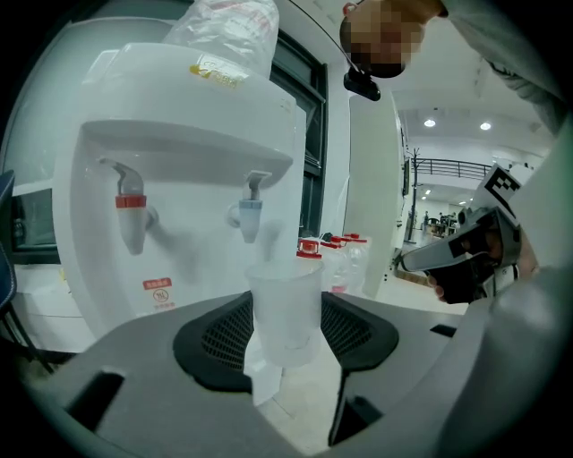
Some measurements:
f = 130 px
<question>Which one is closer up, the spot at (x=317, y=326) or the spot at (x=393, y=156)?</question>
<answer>The spot at (x=317, y=326).</answer>
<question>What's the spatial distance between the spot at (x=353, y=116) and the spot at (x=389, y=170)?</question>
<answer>Around 25.4 inches.</answer>
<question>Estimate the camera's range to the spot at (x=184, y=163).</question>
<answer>Around 4.5 inches.</answer>
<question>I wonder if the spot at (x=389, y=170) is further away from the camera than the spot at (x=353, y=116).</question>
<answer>No.</answer>
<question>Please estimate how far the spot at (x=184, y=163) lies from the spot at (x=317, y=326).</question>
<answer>Around 7.5 inches.</answer>
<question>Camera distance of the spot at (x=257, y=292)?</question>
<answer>Around 3.2 inches.</answer>
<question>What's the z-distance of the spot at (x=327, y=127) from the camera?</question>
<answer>Around 46.6 inches.</answer>
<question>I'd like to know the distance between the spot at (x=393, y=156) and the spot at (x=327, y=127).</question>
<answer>Around 29.3 inches.</answer>
